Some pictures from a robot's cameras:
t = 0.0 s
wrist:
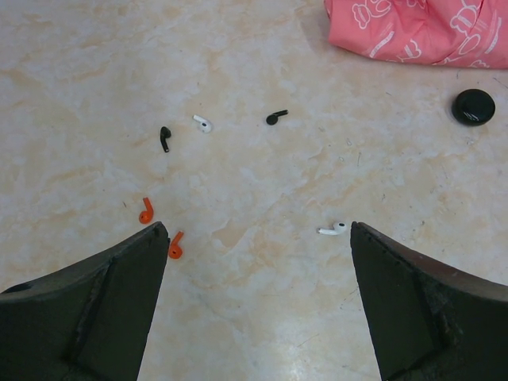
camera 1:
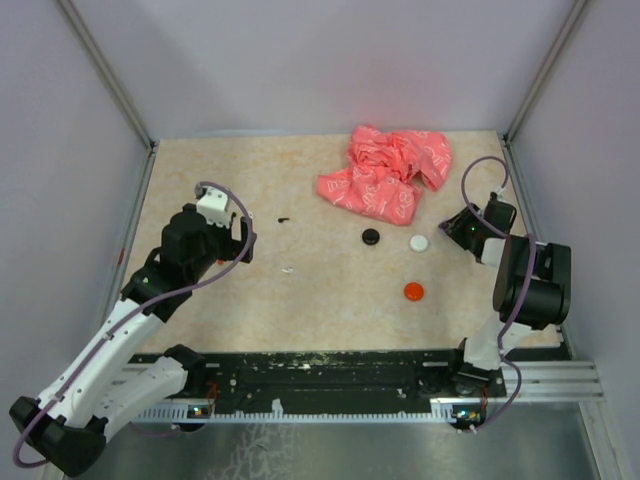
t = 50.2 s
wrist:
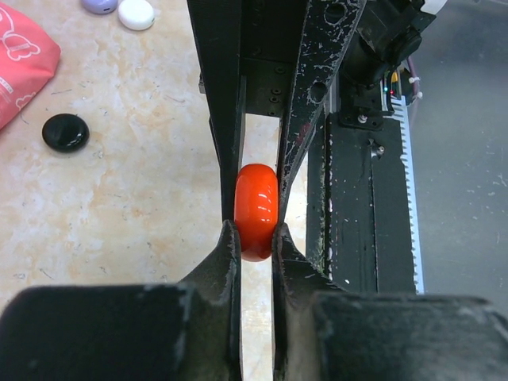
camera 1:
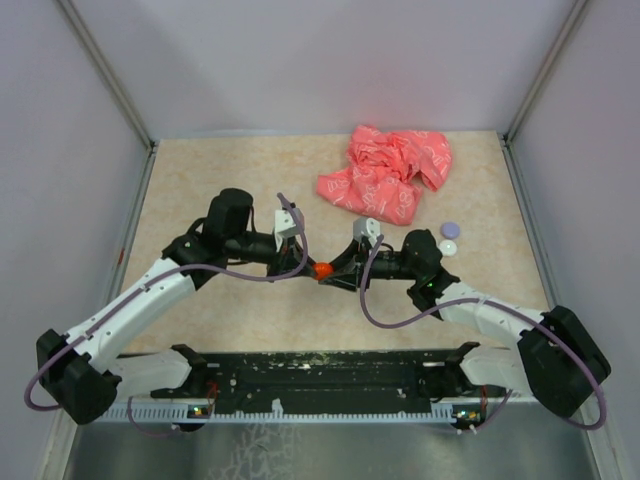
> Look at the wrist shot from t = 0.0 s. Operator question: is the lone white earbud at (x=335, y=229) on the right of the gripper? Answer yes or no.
Yes.
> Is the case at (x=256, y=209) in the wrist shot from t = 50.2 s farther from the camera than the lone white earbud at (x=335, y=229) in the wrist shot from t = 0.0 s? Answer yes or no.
No.
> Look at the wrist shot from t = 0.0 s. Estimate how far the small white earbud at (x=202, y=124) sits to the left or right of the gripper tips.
Left by 75 millimetres.
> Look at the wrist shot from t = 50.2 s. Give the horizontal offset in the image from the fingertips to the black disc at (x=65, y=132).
Left by 227 millimetres.
